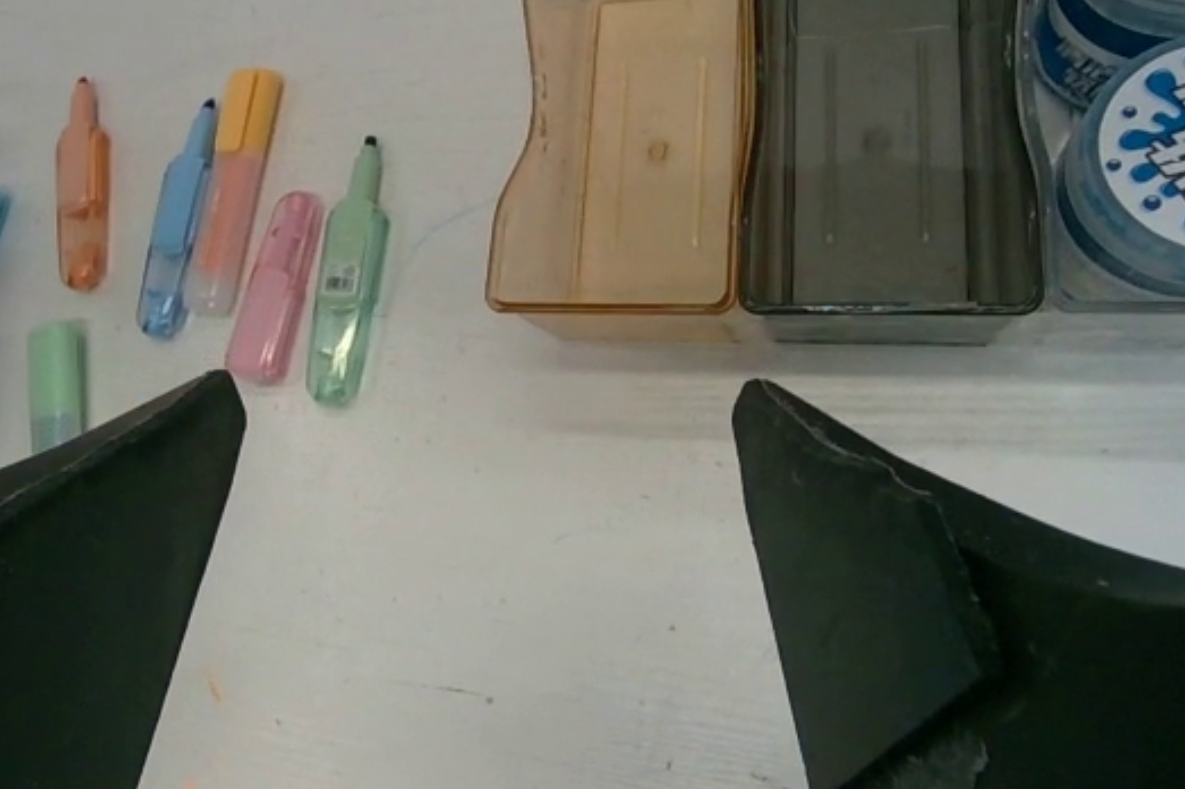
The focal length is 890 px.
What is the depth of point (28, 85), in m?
0.487
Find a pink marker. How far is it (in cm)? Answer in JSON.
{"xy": [259, 354], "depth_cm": 37.7}
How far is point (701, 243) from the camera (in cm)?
33.5
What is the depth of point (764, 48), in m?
0.305
